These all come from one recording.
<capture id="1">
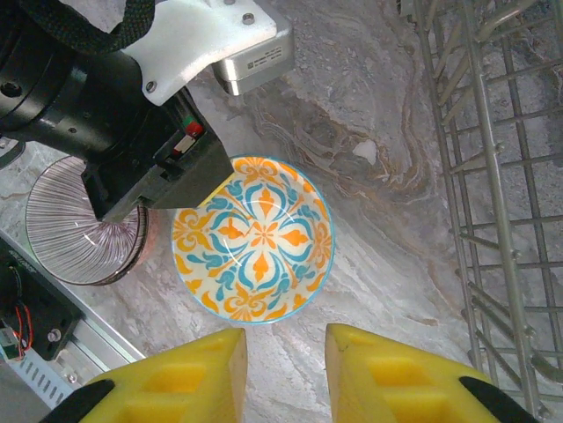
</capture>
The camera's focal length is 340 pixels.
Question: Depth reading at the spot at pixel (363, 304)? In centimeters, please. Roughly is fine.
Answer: Approximately 30 centimeters.

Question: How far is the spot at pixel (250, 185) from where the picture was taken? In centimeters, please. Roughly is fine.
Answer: Approximately 27 centimeters.

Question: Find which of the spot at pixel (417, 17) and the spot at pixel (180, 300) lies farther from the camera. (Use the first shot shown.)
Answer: The spot at pixel (180, 300).

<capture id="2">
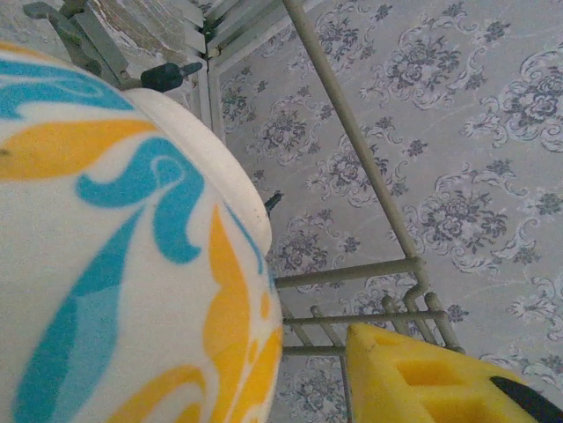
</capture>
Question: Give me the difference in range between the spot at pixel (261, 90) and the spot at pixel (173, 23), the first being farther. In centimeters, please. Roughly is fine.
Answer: Approximately 5 centimeters.

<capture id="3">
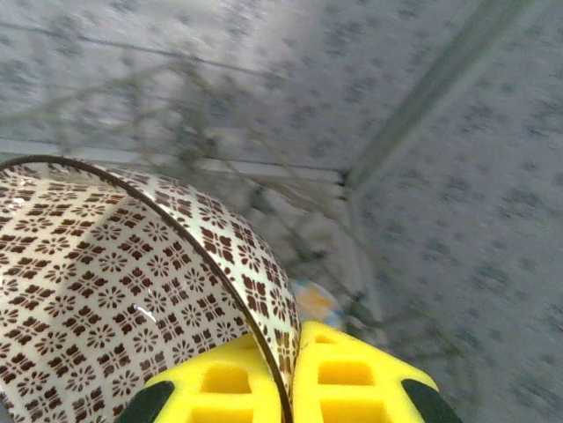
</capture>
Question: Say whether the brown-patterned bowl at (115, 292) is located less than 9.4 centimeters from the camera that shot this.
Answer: No.

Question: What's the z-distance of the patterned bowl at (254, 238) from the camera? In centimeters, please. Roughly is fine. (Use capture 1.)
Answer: Approximately 29 centimeters.

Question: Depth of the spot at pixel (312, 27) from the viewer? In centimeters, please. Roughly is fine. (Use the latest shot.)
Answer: Approximately 38 centimeters.

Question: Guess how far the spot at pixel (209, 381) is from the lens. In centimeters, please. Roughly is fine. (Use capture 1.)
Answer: Approximately 6 centimeters.

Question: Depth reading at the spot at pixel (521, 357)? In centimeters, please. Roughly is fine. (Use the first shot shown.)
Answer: Approximately 12 centimeters.

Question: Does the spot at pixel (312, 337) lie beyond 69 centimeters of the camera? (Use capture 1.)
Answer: No.

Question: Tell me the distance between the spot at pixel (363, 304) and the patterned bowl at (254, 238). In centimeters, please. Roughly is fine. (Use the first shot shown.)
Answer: Approximately 11 centimeters.

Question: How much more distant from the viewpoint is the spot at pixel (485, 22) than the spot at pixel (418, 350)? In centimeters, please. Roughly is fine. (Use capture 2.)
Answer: Approximately 15 centimeters.

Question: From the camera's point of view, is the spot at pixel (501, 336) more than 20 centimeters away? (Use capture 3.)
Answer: Yes.

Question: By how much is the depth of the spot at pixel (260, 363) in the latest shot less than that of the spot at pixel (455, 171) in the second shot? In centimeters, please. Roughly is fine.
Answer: 16 centimeters.

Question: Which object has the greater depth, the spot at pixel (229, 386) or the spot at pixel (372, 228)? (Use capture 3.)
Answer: The spot at pixel (372, 228).

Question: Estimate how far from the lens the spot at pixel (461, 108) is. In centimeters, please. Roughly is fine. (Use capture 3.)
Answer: Approximately 42 centimeters.

